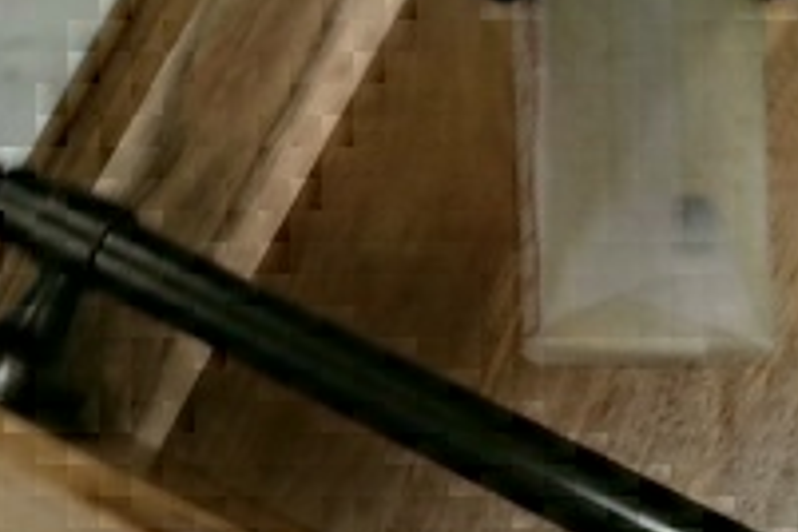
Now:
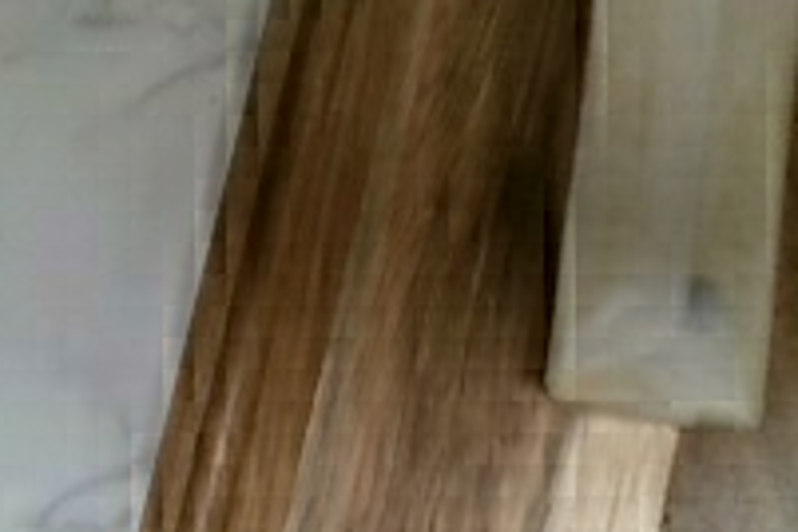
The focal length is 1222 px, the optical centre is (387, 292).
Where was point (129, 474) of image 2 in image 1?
out of view
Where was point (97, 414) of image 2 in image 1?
out of view
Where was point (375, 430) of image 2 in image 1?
out of view
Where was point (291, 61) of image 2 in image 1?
out of view
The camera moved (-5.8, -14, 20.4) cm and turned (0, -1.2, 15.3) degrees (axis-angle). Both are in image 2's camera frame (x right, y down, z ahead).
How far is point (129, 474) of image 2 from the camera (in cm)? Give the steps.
In image 1: out of view, so can't triangulate
Depth ≈ 24.7 cm
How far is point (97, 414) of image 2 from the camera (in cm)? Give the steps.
In image 1: out of view, so can't triangulate
Depth ≈ 25.0 cm
